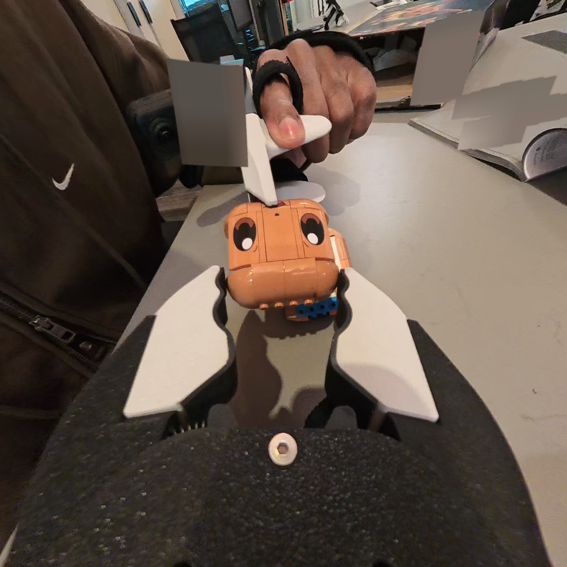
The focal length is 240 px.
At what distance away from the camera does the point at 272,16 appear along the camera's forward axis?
1.205 meters

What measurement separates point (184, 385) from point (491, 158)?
1.132 feet

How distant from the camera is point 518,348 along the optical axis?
0.482 feet

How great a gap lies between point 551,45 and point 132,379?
0.733 meters

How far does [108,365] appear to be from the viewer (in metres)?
0.071

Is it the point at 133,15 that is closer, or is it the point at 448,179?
the point at 448,179

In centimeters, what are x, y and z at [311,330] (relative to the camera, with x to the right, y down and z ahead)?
(2.2, 3.7, 18.6)

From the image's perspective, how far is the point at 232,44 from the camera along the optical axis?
2039mm

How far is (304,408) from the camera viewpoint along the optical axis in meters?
0.154

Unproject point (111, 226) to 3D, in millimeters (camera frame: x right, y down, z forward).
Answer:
(-186, -62, 258)

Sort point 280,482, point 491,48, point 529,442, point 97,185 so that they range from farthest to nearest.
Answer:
point 491,48 → point 97,185 → point 529,442 → point 280,482

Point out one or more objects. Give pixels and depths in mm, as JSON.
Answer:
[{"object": "grey table", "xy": [429, 245], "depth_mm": 209}]

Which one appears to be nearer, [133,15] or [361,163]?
[361,163]

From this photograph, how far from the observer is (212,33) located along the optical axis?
192.6cm

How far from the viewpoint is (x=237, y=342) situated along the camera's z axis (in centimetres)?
19.5

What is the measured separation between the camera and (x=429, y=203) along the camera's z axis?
0.792ft

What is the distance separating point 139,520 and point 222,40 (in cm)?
288.7

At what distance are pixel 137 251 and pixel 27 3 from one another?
0.700 feet
